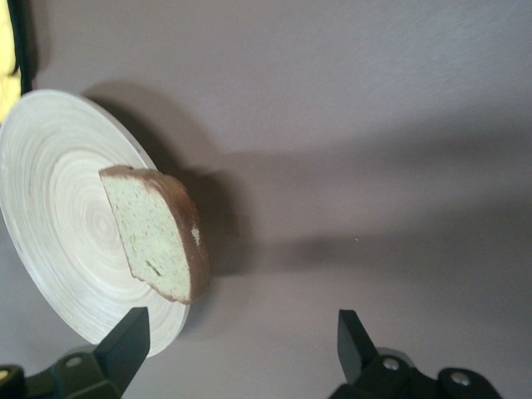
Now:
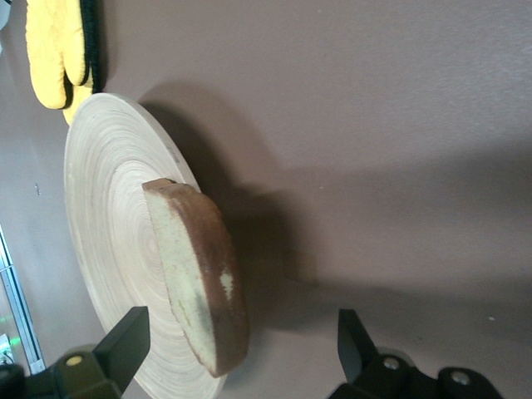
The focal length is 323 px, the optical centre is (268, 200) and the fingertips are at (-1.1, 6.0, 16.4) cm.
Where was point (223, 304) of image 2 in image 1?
[194, 249]
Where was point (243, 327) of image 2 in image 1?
[207, 264]
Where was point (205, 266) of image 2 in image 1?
[181, 224]
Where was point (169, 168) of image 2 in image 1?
[124, 156]
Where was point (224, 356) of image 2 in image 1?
[196, 285]
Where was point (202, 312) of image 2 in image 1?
[177, 259]
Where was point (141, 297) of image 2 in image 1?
[92, 273]
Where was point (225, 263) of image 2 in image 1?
[193, 221]
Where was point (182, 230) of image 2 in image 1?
[159, 202]
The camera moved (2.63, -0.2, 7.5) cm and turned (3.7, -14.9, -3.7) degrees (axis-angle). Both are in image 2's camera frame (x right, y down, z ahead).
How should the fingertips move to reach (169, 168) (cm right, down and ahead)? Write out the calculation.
Same point in image 1: (124, 156)
Lens distortion: small
Without the rotation = (124, 156) rotated by (-3.7, 14.9, 3.7) degrees = (219, 174)
Shift in x = 219 - 169 = 50 px
Pixels from centre = 219 - 268 = -49 px
Depth = (focal length * move right - pixels from centre * move ahead) / shift = (323 * 2.63 - (-49) * 7.5) / 50 = (849.49 - (-367.5)) / 50 = 1216.99 / 50 = 24.3 cm
Right of the camera = (x - centre x) * depth / focal length = (169 - 268) * 24.3 / 323 = -7.4 cm
Down from the camera = (y - centre y) * depth / focal length = (168 - 200) * 24.3 / 323 = -2.4 cm
Offset = (right, down, depth) - fingertips = (-7.4, -2.4, 24.3) - (-1.1, 6.0, 16.4) = (-6.3, -8.4, 7.9) cm
If I closed now, would that point be between the fingertips? no
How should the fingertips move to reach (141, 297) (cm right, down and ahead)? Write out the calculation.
Same point in image 1: (92, 273)
Lens distortion: small
Without the rotation = (92, 273) rotated by (-3.7, 14.9, 3.7) degrees = (183, 279)
Shift in x = 183 - 141 = 42 px
Pixels from centre = 183 - 268 = -85 px
Depth = (focal length * move right - pixels from centre * move ahead) / shift = (323 * 2.63 - (-85) * 7.5) / 42 = (849.49 - (-637.5)) / 42 = 1486.99 / 42 = 35.4 cm
Right of the camera = (x - centre x) * depth / focal length = (141 - 268) * 35.4 / 323 = -13.9 cm
Down from the camera = (y - centre y) * depth / focal length = (297 - 200) * 35.4 / 323 = 10.6 cm
Offset = (right, down, depth) - fingertips = (-13.9, 10.6, 35.4) - (-1.1, 6.0, 16.4) = (-12.8, 4.6, 19.0) cm
If I closed now, would that point be between the fingertips? no
